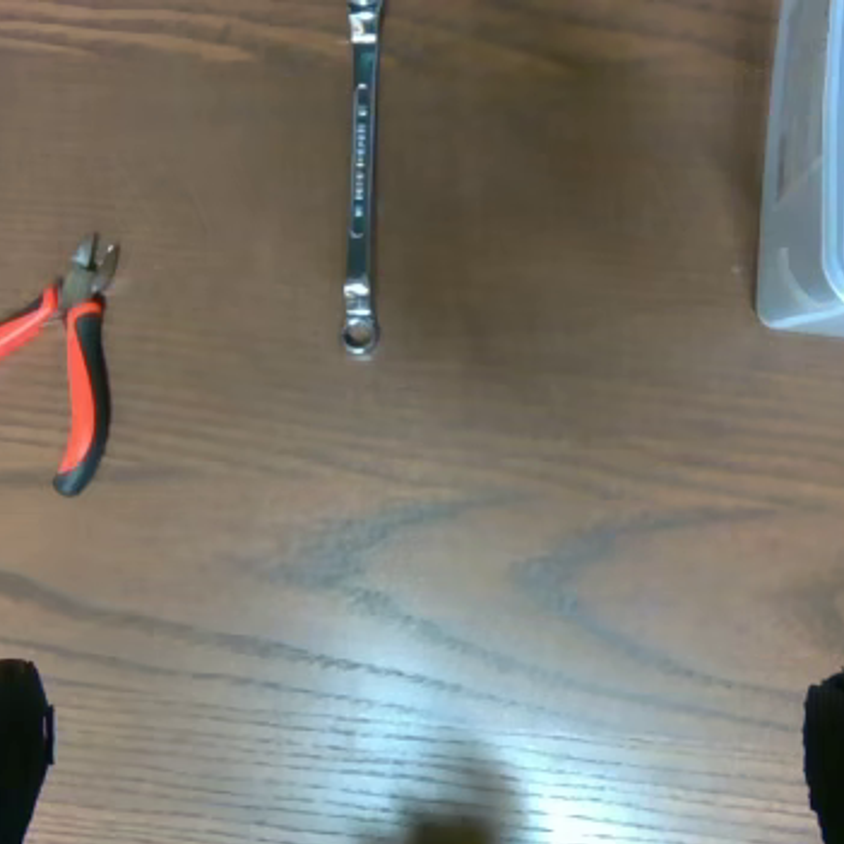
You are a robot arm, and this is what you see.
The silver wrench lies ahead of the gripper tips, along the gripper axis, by 25 cm.
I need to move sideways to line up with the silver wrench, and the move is 3 cm left.
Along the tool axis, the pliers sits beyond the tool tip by 26 cm.
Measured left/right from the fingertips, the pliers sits 16 cm left.
